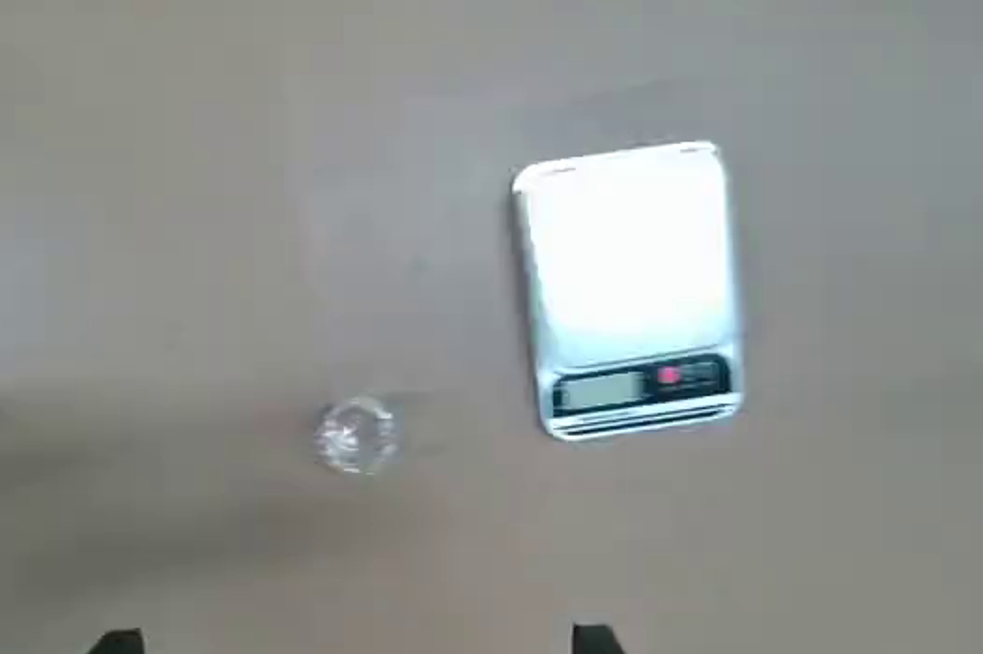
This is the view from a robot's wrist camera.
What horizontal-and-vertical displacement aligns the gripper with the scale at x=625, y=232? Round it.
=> 0.16 m right and 0.11 m up to line up with the scale.
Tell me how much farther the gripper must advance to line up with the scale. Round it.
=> The scale is 0.37 m ahead.
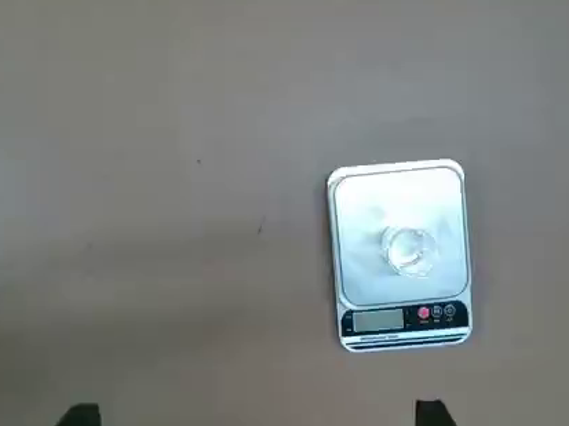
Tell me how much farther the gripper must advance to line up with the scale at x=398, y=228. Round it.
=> The scale is 0.41 m ahead.
